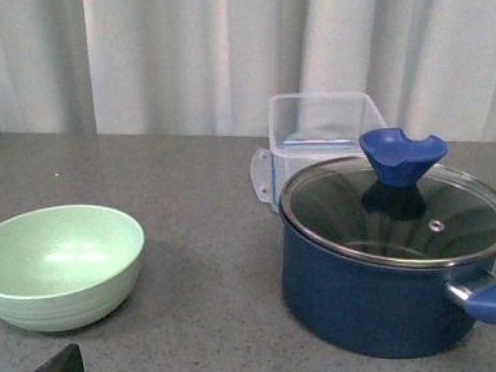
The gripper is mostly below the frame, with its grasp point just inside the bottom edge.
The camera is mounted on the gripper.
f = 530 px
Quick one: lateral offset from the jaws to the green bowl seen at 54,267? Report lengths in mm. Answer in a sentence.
The left/right displacement of the green bowl seen at 54,267 relative to the tool tip is 173 millimetres left.

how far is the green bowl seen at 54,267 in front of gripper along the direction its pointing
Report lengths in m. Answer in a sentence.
In the gripper's forward direction, the gap from the tips to the green bowl seen at 54,267 measures 0.302 metres.

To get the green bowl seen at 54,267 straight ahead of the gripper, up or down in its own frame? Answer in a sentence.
In gripper coordinates, pointing straight at the green bowl seen at 54,267 requires the gripper to move down.

